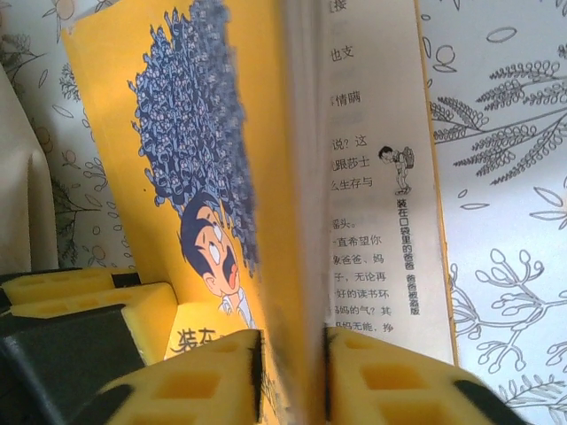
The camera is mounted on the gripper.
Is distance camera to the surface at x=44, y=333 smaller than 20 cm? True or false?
true
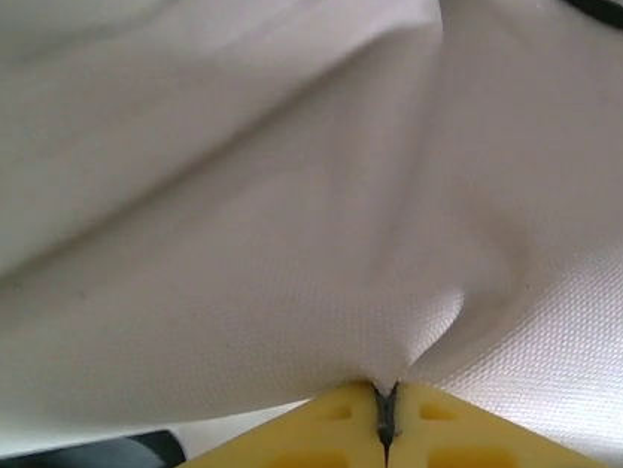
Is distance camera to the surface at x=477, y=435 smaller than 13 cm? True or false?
true
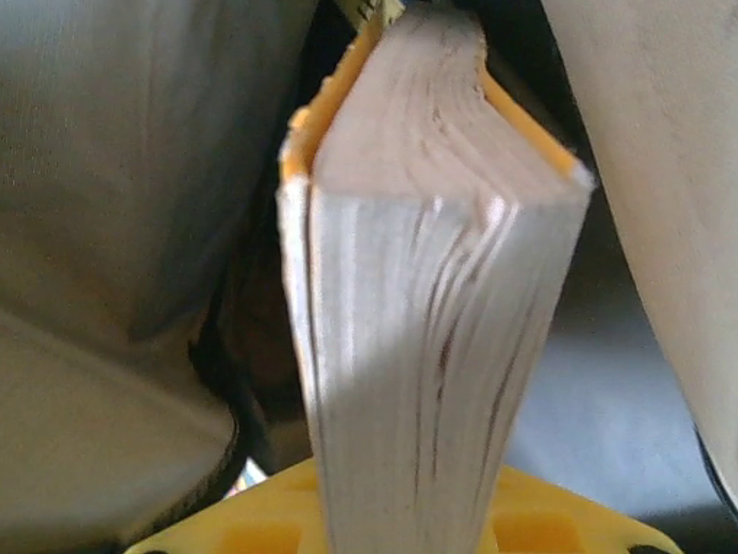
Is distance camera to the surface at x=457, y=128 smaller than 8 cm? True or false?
true
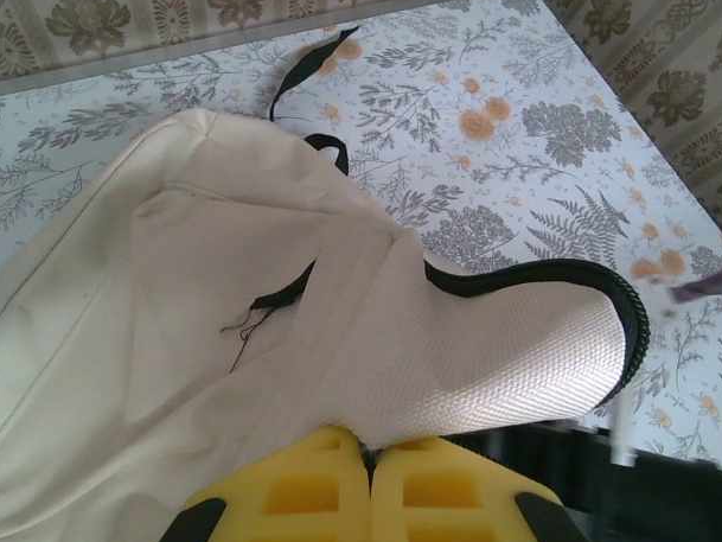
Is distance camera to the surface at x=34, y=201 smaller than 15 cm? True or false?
false
